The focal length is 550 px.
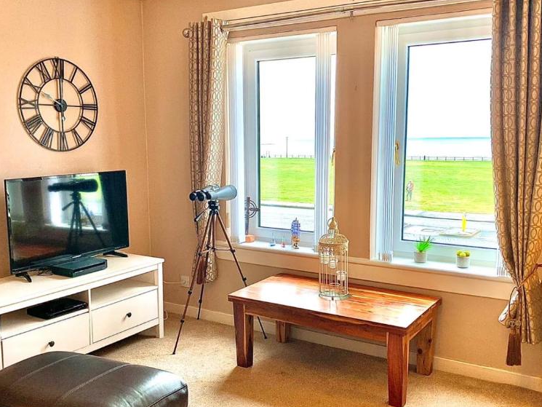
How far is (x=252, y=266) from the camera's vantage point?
4.08 meters

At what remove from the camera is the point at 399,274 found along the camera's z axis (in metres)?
3.49

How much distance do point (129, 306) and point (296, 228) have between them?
127cm

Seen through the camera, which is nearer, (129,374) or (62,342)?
(129,374)

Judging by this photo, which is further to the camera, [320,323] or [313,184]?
[313,184]

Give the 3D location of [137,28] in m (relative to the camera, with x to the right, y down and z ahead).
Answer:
(-1.04, -1.36, 4.34)

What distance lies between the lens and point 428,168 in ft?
11.3

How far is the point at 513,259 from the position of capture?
3.00 m

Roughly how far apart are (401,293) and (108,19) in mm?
2853

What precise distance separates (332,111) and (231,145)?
83cm

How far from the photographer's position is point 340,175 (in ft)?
12.0

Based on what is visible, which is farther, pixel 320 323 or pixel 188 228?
pixel 188 228

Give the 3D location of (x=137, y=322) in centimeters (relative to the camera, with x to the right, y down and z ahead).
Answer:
(-92, 81, 377)

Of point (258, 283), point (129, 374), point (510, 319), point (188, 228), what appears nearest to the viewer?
point (129, 374)

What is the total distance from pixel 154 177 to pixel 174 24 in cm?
119

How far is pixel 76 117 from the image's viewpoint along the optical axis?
153 inches

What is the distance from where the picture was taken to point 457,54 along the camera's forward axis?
10.8 ft

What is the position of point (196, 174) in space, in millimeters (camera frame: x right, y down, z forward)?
(-546, -213, 4063)

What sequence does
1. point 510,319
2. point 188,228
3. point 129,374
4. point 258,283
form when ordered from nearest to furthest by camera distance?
point 129,374
point 510,319
point 258,283
point 188,228

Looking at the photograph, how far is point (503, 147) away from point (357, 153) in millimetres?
905

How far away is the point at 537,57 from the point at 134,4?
293 centimetres

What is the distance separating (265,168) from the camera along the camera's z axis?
410 centimetres

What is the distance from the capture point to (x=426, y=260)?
3489mm
